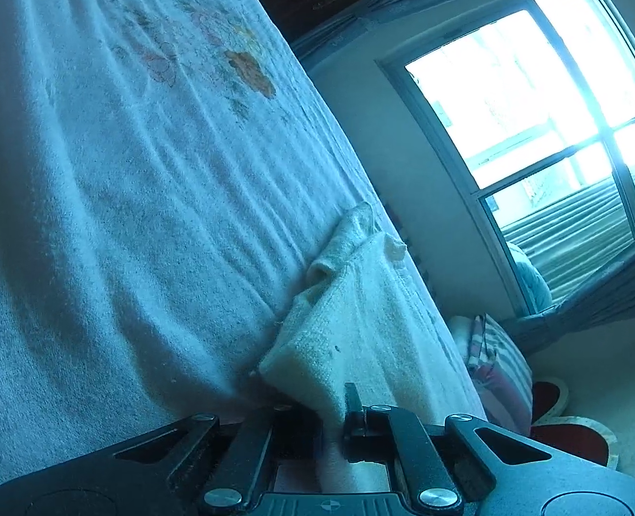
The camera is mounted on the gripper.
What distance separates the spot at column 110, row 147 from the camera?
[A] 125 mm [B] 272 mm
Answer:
[A]
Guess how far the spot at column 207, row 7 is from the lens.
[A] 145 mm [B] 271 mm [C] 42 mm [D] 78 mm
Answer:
[B]
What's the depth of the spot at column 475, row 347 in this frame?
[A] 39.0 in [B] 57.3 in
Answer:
[B]
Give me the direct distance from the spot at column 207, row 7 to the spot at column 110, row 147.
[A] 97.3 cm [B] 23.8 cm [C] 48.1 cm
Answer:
[B]
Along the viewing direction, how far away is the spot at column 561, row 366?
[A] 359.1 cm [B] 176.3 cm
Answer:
[B]
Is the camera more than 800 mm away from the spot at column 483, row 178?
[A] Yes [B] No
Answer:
[A]
